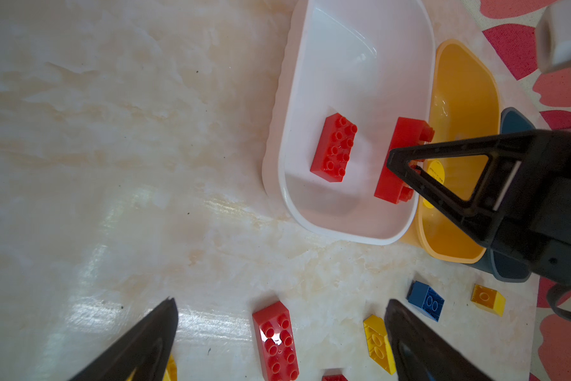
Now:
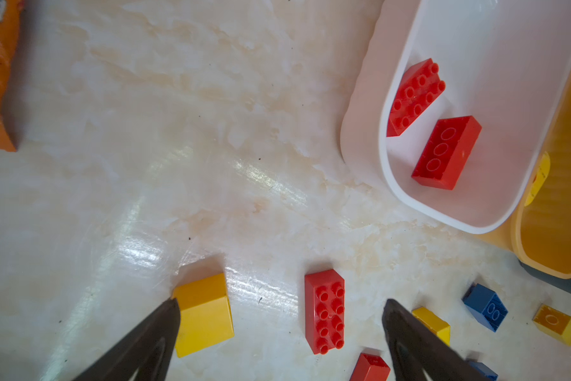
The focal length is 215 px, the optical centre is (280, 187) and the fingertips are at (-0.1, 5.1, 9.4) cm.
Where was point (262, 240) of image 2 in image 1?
[202, 290]
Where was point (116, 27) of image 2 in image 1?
[19, 119]
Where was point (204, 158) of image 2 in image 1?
[129, 224]
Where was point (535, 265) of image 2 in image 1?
[444, 258]
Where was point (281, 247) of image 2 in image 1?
[224, 292]
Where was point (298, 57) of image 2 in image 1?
[213, 117]
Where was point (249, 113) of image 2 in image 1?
[171, 173]
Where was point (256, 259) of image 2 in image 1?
[198, 312]
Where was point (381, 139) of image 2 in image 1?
[282, 186]
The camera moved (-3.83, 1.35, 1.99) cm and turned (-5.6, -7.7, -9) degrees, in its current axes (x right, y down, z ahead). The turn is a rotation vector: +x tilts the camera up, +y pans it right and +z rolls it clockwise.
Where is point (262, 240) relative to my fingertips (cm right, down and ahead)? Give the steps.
Same point in image 1: (202, 290)
Lens distortion: small
Corrected for the turn = (202, 290) rotated by (5.6, 7.7, 9) degrees = (223, 252)
Shift in x = 223 - 262 = -39 px
Pixels from centre = 223 - 280 = -57 px
Depth = (focal length · move right - pixels from centre · move ahead) / shift = (215 · (-3.83) - (-57) · 1.99) / (-39) = (-823.45 - (-113.43)) / (-39) = -710.02 / (-39) = 18.2 cm
Right of the camera ≈ -1.6 cm
Down from the camera ≈ 4.2 cm
Offset = (right, down, depth) - fingertips = (-1.6, 4.2, 18.2) - (-0.1, 5.1, 9.4) = (-1.5, -0.9, 8.8) cm
Between the fingers? no
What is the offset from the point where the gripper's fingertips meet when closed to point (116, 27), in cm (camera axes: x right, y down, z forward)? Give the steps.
Same point in image 1: (19, 119)
Lens distortion: small, but non-square pixels can throw off triangulation
Depth ≈ 13.7 cm
Right of the camera ≈ -10.5 cm
Down from the camera ≈ -9.5 cm
Offset = (right, down, depth) - fingertips = (-10.5, -9.5, 13.7) - (-0.1, 5.1, 9.4) = (-10.4, -14.6, 4.3) cm
Between the fingers? no
